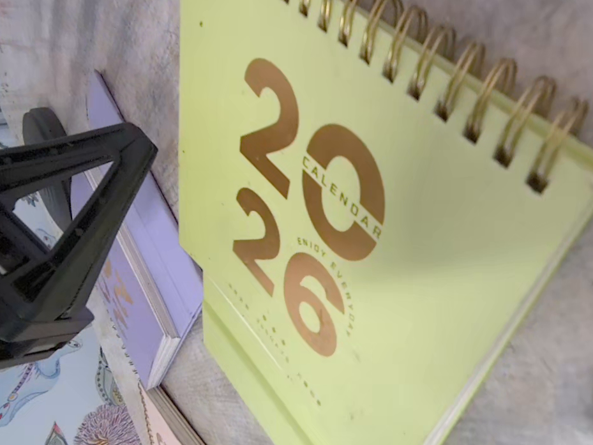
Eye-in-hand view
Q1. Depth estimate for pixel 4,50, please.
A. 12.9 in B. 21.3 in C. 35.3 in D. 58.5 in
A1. B

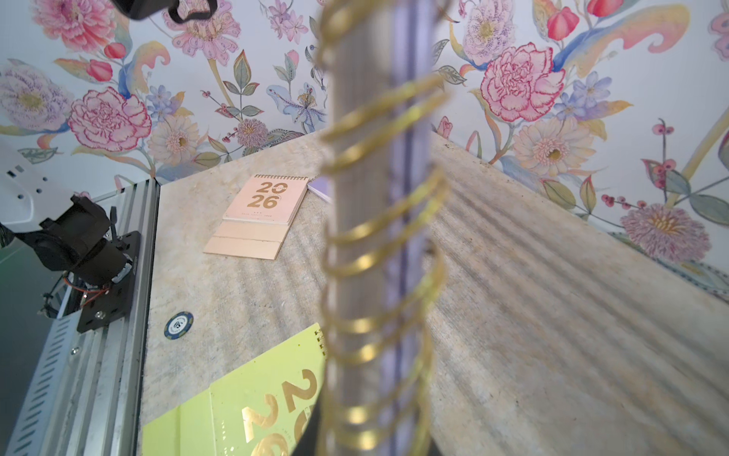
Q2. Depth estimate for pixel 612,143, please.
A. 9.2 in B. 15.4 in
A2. B

